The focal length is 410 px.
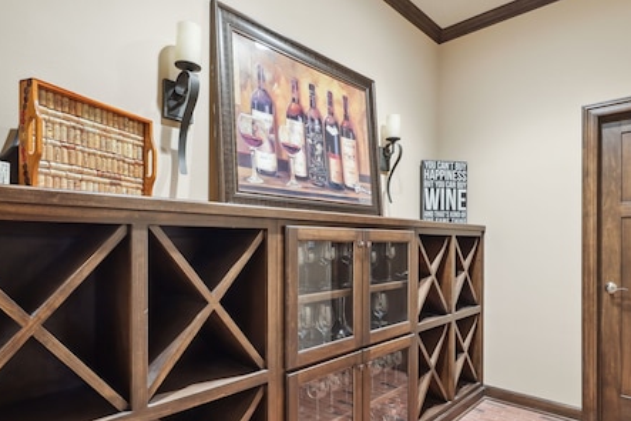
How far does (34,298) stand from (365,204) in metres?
1.85

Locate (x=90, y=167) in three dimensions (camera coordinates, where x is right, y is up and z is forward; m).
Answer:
(-0.70, 0.13, 1.34)

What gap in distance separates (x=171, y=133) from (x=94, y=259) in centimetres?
82

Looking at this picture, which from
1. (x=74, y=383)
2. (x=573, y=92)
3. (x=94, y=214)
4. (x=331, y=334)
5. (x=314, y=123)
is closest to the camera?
(x=94, y=214)

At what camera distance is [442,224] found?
2548 millimetres

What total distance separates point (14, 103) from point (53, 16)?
13.5 inches

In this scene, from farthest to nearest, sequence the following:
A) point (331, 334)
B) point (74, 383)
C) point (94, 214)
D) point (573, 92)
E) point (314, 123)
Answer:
point (573, 92), point (314, 123), point (331, 334), point (74, 383), point (94, 214)

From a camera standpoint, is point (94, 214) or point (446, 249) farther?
point (446, 249)

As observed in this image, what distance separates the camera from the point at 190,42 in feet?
5.62

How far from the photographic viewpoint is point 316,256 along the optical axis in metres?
1.76

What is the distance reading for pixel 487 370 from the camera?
313cm

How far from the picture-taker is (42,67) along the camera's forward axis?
1466 mm

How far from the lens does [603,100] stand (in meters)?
2.72

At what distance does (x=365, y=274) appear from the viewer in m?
1.92

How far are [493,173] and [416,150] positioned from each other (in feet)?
2.03

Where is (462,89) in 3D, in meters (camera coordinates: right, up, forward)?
(1.21, 0.98, 3.45)

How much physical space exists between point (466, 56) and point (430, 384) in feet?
8.44

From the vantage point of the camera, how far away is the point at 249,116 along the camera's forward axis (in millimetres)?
2041

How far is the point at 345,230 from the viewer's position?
71.9 inches

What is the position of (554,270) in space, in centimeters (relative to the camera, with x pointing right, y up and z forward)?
(170, -43, 285)

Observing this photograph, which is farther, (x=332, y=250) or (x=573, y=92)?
(x=573, y=92)

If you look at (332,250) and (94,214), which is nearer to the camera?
(94,214)

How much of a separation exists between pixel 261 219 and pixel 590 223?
7.67 feet
